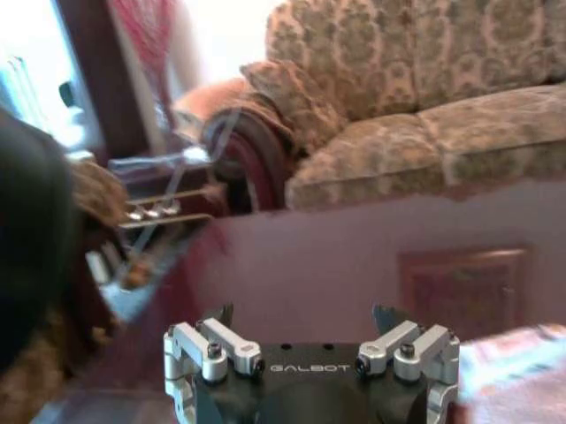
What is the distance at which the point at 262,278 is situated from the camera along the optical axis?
0.456 meters

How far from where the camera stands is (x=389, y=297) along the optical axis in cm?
35.7

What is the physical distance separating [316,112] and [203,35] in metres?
1.155

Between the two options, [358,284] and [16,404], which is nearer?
[358,284]

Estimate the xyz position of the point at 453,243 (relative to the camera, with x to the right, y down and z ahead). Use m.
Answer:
(0.244, 0.029, 0.419)

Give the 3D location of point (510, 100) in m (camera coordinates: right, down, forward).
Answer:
(0.840, -0.328, 1.072)

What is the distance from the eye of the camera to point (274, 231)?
0.592m

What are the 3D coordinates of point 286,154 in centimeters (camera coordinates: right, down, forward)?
(0.2, -18.2, 111.7)

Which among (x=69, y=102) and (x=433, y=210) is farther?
(x=69, y=102)

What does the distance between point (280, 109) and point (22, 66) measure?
1.863 m

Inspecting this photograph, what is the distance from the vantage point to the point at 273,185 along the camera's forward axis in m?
1.112

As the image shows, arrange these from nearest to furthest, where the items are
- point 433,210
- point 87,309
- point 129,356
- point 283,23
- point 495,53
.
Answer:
point 129,356 → point 433,210 → point 87,309 → point 495,53 → point 283,23

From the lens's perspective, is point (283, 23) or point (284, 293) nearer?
point (284, 293)

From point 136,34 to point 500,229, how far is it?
6.853ft

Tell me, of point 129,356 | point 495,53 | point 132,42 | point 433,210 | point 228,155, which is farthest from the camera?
point 132,42

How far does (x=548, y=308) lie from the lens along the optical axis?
0.963ft

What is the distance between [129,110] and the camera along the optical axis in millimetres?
2110

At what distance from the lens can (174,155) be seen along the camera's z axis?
1472mm

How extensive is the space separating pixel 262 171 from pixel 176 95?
1330mm

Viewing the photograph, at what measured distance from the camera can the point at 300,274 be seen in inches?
17.40

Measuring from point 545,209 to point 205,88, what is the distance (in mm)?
1566

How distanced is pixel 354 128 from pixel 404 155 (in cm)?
39.4

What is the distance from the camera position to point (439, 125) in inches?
43.02
